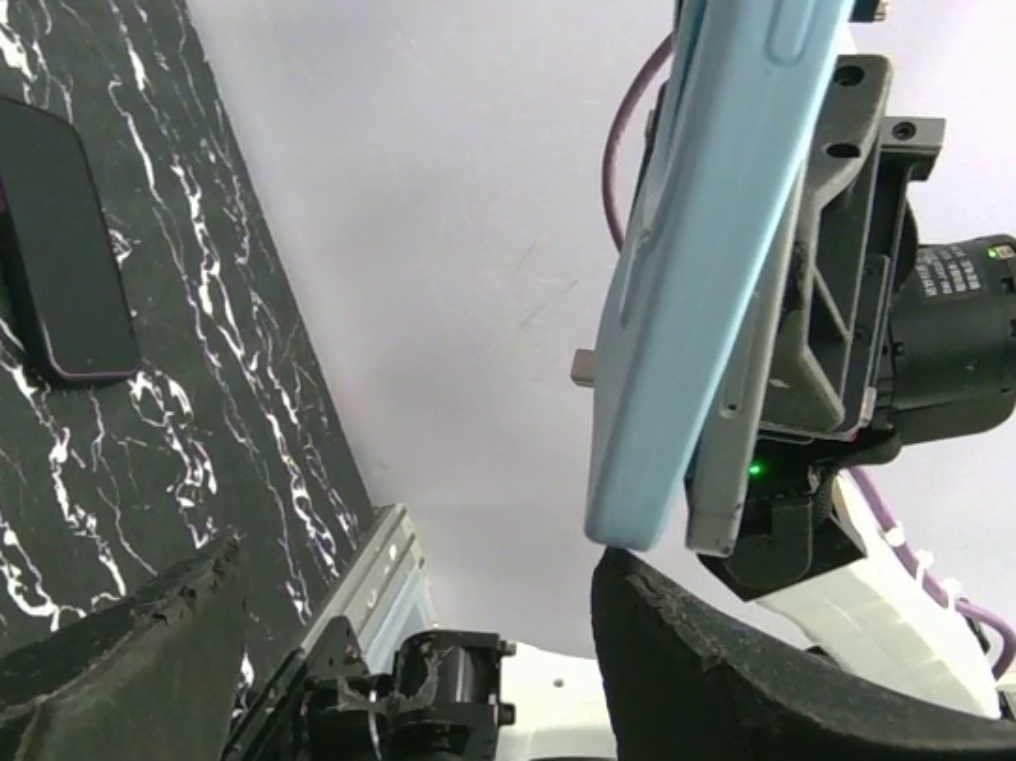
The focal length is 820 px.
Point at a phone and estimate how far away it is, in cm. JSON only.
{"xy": [49, 226], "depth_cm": 42.2}
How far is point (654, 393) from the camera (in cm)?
11.1
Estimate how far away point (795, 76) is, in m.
0.086
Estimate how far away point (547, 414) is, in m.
0.749
